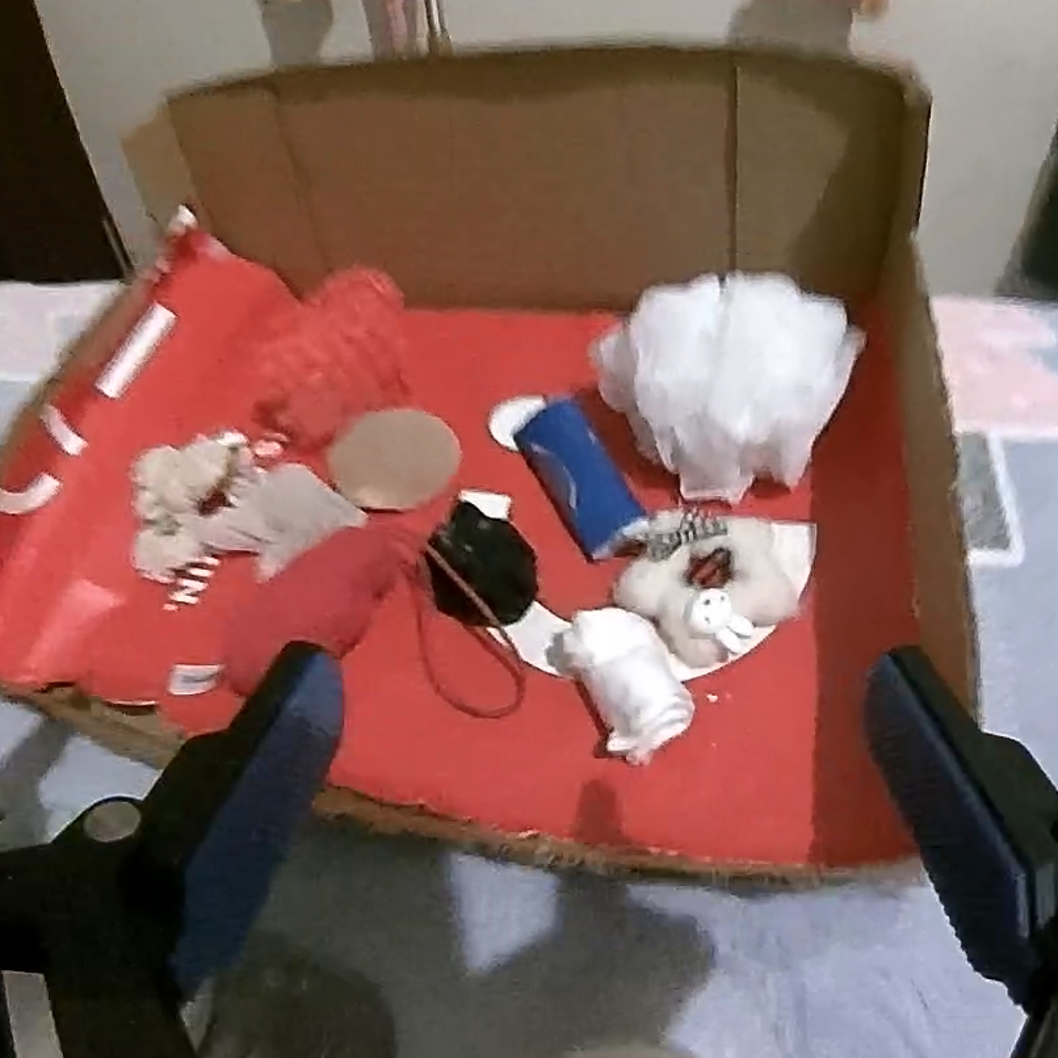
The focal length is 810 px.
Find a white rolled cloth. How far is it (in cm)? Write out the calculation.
Location: (626, 675)
Edges: (588, 701), (670, 651)
Span in the image = sqrt((670 - 588)^2 + (701 - 651)^2) = 96 px
Real span ≈ 3.0 cm
Distance from the camera = focal length * real span / span in the image = 810 * 3.0 / 96 = 25.3 cm
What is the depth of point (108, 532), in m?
0.303
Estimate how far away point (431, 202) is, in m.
0.367
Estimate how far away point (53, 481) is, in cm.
30.0
